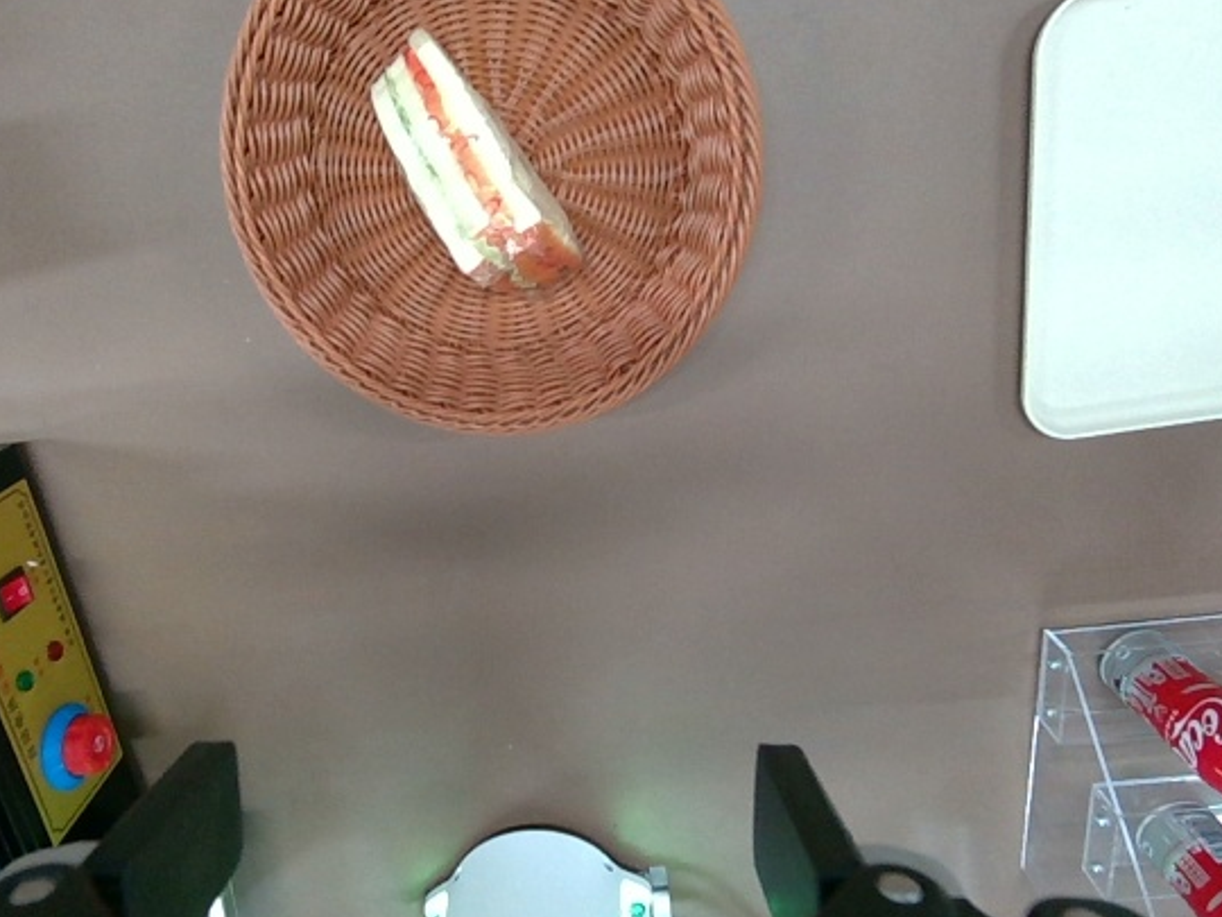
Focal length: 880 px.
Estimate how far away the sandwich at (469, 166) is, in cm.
44.0
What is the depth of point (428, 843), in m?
0.713
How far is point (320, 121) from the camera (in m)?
0.502
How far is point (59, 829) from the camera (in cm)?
57.8
